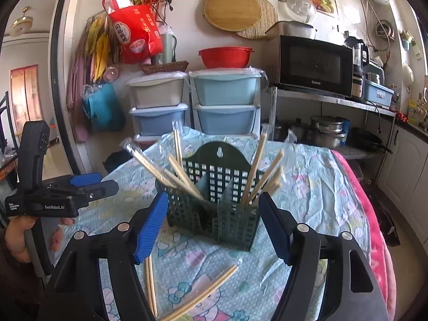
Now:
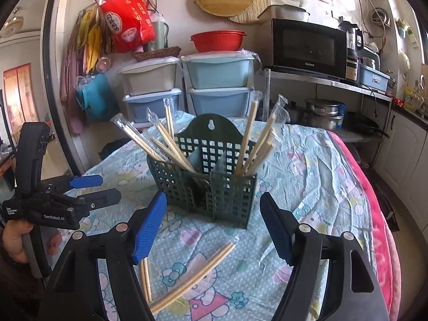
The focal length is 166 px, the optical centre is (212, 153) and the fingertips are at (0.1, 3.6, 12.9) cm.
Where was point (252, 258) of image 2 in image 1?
[254, 279]
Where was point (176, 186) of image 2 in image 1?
[183, 210]
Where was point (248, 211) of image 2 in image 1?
[252, 236]
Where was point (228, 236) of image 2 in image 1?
[232, 258]
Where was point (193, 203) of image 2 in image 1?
[199, 226]
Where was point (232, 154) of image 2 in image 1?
[239, 180]
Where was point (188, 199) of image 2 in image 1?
[195, 222]
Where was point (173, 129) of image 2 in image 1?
[181, 153]
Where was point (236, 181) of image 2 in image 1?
[242, 210]
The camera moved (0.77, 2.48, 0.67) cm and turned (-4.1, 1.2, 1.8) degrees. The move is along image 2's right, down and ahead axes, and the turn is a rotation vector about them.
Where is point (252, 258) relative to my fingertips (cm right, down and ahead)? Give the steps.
Match in image 1: (254, 279)
Lens distortion: too large to triangulate
Estimated depth ≈ 20.2 cm
Right of the camera ≈ 5.9 cm
Down from the camera ≈ 15.4 cm
From the fingertips = (right, down, depth) − fingertips = (5.9, 15.4, 20.2) − (0.1, 3.6, 12.9) = (5.8, 11.8, 7.3) cm
Between the fingers? no
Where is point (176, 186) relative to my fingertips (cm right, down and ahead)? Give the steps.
Match in image 1: (183, 210)
Lens distortion: too large to triangulate
Estimated depth ≈ 26.9 cm
Right of the camera ≈ -6.1 cm
Down from the camera ≈ 5.5 cm
From the fingertips = (right, down, depth) − fingertips = (-6.1, 5.5, 26.9) − (0.1, 3.6, 12.9) = (-6.2, 1.9, 14.0) cm
Between the fingers? no
